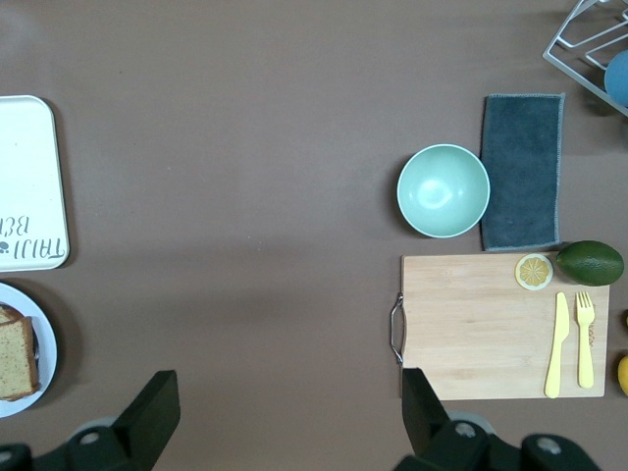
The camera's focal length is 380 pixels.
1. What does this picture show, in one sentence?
It shows a brown tabletop from above with a wooden board holding a lemon half, an avocado, a knife and a fork, along with a turquoise bowl, a dark blue-grey cloth, a white tray and a plate of bread, with black gripper parts at the bottom edge.
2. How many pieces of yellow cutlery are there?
Two
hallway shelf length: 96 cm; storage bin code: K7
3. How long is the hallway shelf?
96 cm
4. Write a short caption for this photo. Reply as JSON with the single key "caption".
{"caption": "A cutting board with an avocado, cut lemon and cutlery beside a turquoise bowl and a dark cloth"}
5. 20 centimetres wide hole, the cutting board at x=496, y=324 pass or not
No.
